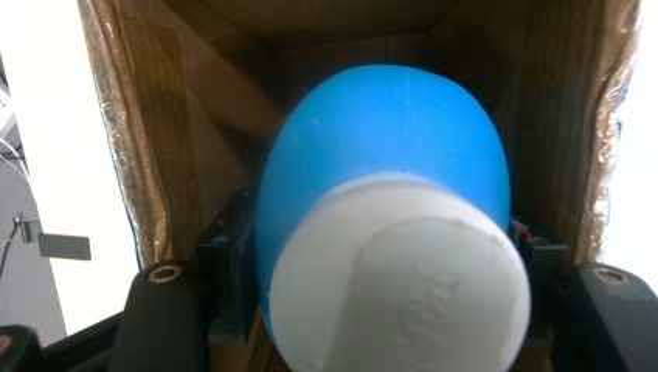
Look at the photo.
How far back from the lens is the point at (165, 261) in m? Approximately 0.069 m.
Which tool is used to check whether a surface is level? A spirit level.
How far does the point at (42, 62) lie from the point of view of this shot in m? Close to 0.261 m.
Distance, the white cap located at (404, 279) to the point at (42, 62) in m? Estimated: 0.334 m.
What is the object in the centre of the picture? It is a blue bottle with a white cap.
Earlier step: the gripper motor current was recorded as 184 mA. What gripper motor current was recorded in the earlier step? The recorded gripper motor current was 184 mA.
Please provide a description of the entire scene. A blue, rounded bottle with a white cap fills the centre of the view, with black gripper fingers on either side of it. Behind it is the brown interior of a cardboard box whose edges appear to be covered with shiny tape. Bright white surfaces lie on both sides, and part of a grey area with cables is visible at the far left.
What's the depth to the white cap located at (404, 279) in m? 0.052 m from the camera.
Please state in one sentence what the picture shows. The picture shows a blue bottle with a white cap positioned between black gripper fingers in front of an open cardboard box.
